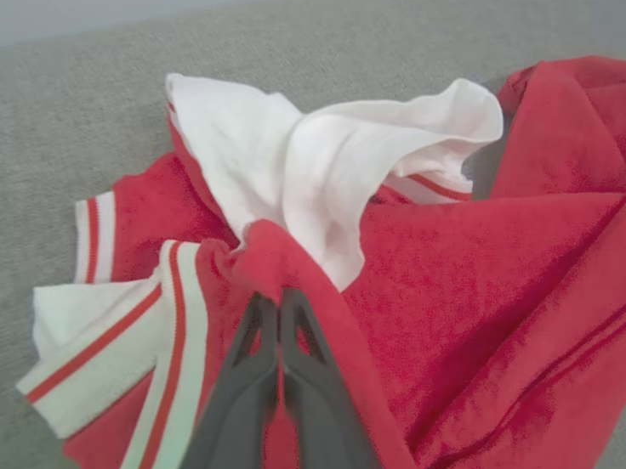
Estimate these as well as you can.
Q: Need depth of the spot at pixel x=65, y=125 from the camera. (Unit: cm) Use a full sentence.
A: Seen from the camera, the spot at pixel x=65, y=125 lies at a depth of 19.8 centimetres.
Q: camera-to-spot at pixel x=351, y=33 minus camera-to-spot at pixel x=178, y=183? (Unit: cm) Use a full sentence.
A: The front-to-back separation from the spot at pixel x=178, y=183 back to the spot at pixel x=351, y=33 is 9.0 centimetres.
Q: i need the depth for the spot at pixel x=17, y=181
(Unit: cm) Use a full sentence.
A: Relative to the camera, the spot at pixel x=17, y=181 sits at a depth of 18.1 centimetres.
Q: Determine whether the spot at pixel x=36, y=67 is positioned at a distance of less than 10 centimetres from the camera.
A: Nope.
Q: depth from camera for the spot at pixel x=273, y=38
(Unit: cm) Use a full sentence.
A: The z-distance from the camera to the spot at pixel x=273, y=38 is 25.5 centimetres.
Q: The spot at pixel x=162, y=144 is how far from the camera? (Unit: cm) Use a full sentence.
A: From where the picture was taken, the spot at pixel x=162, y=144 is about 20.5 centimetres away.
